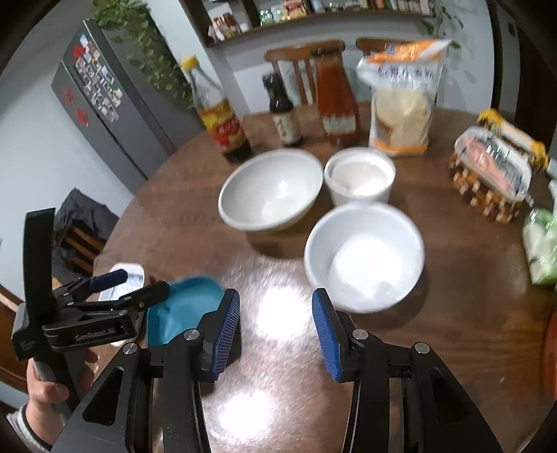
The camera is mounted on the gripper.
Q: Which has more distance from the camera: the spot at pixel column 144, row 291 or the spot at pixel column 225, row 400? Use a full sentence.
A: From the camera's viewpoint, the farther of the spot at pixel column 225, row 400 and the spot at pixel column 144, row 291 is the spot at pixel column 225, row 400.
Q: How far away from the viewer does the spot at pixel column 298, row 373 sit? No need to be exact. Use a full sentence.
A: The depth of the spot at pixel column 298, row 373 is 188 millimetres.
Q: How far from the camera would you say the spot at pixel column 324, row 260 is? No need to be exact. Use a full sentence.
A: The spot at pixel column 324, row 260 appears at a camera distance of 229 millimetres.
Q: Distance, the spot at pixel column 449, row 318 to the spot at pixel column 324, row 260? No need to be exact. Use a full sentence.
A: Between the spot at pixel column 449, row 318 and the spot at pixel column 324, row 260, the distance is 160 millimetres.
Q: distance camera the spot at pixel column 449, row 318
No need to be exact. Use a full sentence.
A: From where the picture was taken, the spot at pixel column 449, row 318 is about 162 millimetres away.
Q: Assess if the spot at pixel column 157, row 237 is at a larger distance from the camera than the spot at pixel column 126, row 95. True or false?
A: False
